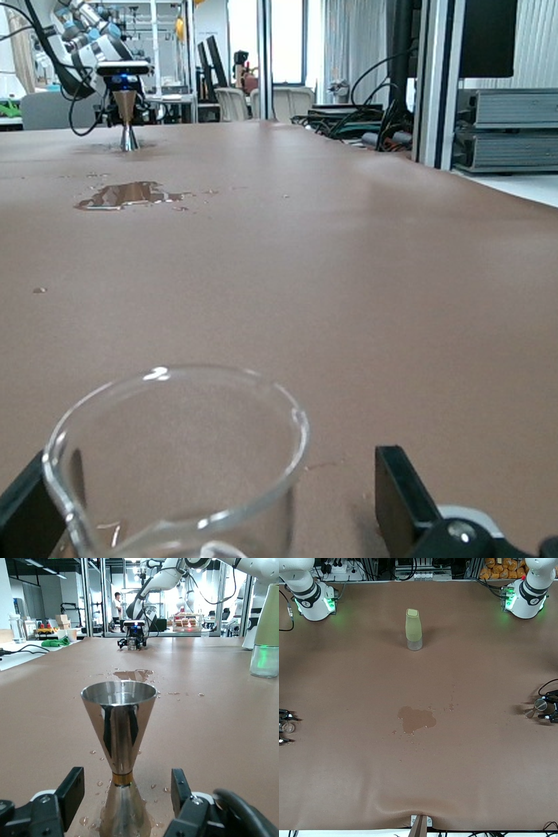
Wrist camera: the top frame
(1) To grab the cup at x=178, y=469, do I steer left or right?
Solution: left
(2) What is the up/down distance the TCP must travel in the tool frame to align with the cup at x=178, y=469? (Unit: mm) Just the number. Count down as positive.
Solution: 10
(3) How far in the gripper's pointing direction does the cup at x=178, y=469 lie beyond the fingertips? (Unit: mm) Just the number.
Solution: 8
